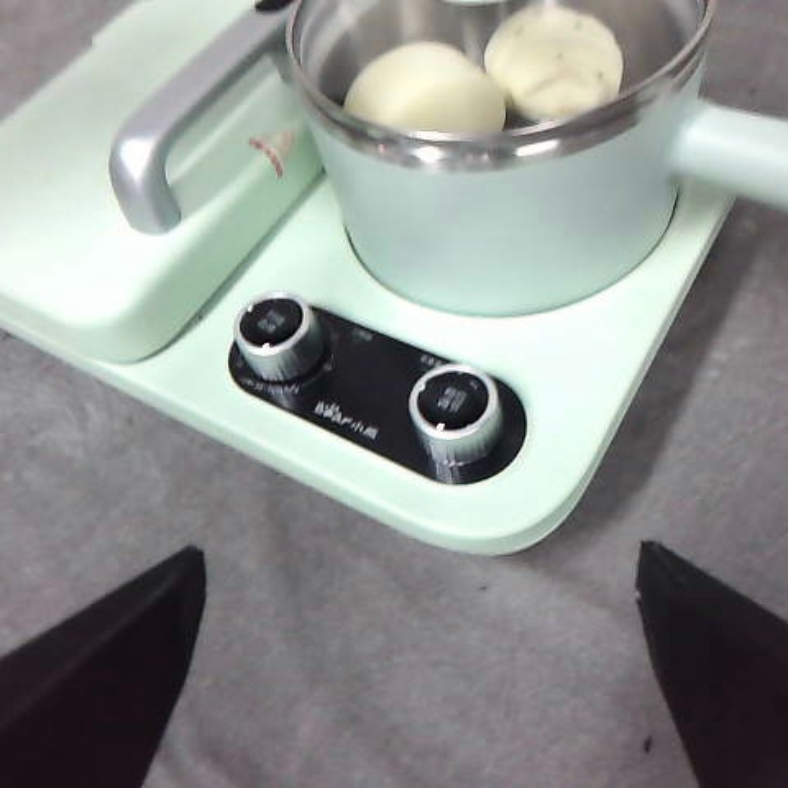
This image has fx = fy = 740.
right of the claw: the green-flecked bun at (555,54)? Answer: Yes
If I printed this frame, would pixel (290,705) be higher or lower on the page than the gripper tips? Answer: Lower
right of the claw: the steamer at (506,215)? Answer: Yes
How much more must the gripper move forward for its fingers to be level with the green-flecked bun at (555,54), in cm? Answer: 22.0 cm
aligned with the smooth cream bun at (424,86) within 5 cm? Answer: No
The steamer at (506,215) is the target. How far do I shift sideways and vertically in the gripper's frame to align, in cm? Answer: Right by 3.0 cm, up by 3.6 cm
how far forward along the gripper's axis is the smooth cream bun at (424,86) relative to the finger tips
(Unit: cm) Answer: 20.6 cm
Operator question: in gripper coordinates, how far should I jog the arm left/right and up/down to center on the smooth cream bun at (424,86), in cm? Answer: Right by 0.1 cm, up by 7.8 cm
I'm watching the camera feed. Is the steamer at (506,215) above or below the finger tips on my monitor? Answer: Above
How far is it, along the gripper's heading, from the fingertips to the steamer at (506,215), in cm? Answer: 16.1 cm
